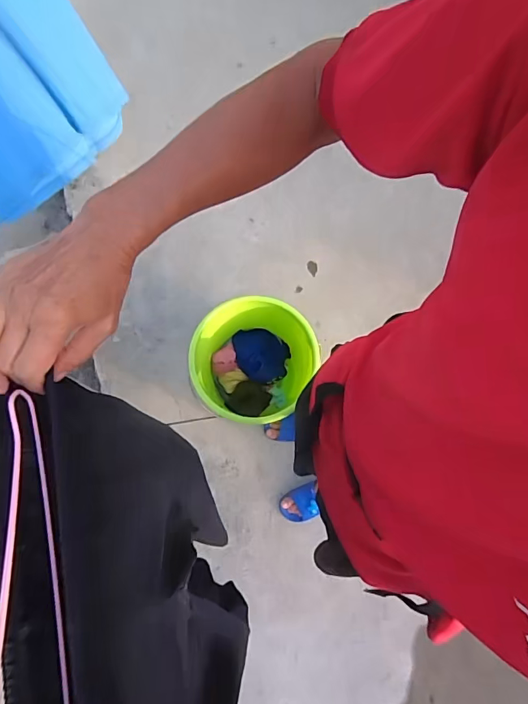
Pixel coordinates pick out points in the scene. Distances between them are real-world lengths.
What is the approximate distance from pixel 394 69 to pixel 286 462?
132.8 centimetres

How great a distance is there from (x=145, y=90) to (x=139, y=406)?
1.188 m

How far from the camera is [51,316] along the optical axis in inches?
12.90

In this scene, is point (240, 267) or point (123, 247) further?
point (240, 267)

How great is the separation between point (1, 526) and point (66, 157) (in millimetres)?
727

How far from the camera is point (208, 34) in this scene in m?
1.728

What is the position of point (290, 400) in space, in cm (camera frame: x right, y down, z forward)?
(8.6, 16.1, 150.0)

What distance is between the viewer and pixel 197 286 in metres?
1.585

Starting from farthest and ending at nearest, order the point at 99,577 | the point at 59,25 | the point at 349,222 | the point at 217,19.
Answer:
the point at 217,19
the point at 349,222
the point at 59,25
the point at 99,577

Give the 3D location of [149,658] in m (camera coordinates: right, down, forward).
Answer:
(-0.111, 0.295, 0.426)

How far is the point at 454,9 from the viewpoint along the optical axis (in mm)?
248

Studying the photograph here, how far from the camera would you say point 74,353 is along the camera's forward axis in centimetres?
38.3

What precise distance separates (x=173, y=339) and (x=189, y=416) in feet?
0.953

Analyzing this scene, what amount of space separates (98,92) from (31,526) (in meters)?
0.839

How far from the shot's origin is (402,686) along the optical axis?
4.283 feet

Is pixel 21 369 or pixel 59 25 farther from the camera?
pixel 59 25

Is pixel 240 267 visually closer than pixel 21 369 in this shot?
No

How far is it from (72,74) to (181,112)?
105.5 centimetres

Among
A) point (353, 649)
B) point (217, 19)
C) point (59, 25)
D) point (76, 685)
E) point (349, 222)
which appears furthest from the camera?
point (217, 19)

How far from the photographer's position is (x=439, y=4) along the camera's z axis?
26.1 centimetres

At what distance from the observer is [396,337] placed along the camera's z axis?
1.237 ft

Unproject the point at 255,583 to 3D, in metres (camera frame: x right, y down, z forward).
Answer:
(-0.028, 0.723, 1.383)

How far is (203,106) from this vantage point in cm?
183.0
